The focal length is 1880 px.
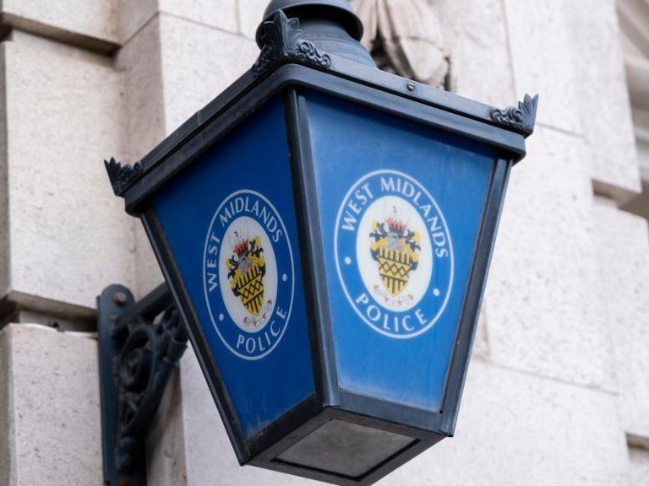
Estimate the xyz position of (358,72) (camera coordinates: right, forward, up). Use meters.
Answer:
(0.05, 2.98, 0.27)

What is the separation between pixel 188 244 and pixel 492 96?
1.43 metres

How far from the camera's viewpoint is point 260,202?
2.94 m

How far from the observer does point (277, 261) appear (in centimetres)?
288

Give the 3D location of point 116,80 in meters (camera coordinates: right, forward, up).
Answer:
(-0.43, 3.89, 0.34)

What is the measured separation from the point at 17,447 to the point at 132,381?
25cm

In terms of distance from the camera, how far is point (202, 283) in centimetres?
305

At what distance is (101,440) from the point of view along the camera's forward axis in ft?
11.5

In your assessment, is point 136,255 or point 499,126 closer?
point 499,126

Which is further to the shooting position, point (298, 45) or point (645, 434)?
point (645, 434)

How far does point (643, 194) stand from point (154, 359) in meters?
2.21

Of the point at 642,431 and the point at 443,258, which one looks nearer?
the point at 443,258

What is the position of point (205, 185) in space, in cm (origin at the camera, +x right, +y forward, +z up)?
(-19, 307, 9)

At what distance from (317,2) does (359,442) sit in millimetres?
785

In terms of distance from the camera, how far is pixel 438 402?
2.91 m

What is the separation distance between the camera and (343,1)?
10.7 feet

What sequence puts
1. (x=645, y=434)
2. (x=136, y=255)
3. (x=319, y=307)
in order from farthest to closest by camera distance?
(x=645, y=434) > (x=136, y=255) > (x=319, y=307)

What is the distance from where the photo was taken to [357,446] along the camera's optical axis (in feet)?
9.60

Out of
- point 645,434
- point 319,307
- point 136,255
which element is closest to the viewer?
point 319,307

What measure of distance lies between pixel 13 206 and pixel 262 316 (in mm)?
875

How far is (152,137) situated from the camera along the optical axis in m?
3.72

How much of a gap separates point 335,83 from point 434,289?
1.18ft

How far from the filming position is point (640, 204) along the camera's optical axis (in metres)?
5.24
